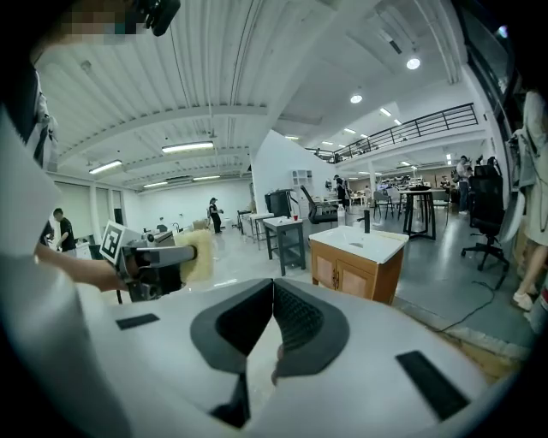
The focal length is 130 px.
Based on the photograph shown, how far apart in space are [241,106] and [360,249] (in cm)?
273.7

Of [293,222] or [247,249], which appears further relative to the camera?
[247,249]

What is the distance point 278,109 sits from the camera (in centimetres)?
187.9

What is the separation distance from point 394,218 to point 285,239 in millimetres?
3248

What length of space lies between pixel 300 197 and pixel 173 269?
4.955 m

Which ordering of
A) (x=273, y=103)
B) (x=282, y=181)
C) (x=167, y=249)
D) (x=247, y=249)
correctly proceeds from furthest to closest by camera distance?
1. (x=282, y=181)
2. (x=247, y=249)
3. (x=273, y=103)
4. (x=167, y=249)

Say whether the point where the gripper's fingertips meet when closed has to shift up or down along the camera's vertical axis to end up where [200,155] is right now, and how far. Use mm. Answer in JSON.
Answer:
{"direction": "up", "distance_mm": 1883}

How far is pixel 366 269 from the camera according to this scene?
56.5cm

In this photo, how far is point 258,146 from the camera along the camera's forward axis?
333.9 centimetres

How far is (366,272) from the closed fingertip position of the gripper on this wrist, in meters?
0.724

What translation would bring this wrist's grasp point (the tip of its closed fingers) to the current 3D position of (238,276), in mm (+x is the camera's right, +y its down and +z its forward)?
(-581, 958, 1856)

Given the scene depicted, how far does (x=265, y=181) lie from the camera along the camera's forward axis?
400.4cm

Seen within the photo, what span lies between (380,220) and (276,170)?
3577mm

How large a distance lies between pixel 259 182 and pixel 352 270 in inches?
140.57

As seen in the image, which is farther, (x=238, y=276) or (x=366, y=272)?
(x=238, y=276)

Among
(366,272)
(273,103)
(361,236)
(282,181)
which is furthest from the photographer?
(282,181)

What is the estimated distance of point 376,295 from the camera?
1.709 feet

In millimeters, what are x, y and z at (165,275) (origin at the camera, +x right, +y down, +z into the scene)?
(-193, 106, 177)

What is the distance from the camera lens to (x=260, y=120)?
2346mm

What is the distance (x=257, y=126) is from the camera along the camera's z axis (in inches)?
102.56

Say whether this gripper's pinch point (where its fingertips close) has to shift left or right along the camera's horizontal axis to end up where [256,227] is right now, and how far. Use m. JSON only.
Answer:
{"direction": "left", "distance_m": 0.468}

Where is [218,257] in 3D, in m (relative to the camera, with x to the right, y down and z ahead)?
(-1.314, 0.988, 2.835)

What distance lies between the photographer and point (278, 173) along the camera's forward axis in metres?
4.324

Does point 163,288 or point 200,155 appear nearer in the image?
point 163,288

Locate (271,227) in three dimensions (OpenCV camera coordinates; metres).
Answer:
(-0.036, 0.179, 1.970)

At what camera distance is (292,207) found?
357.2 centimetres

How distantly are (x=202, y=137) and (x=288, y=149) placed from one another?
10.139 feet
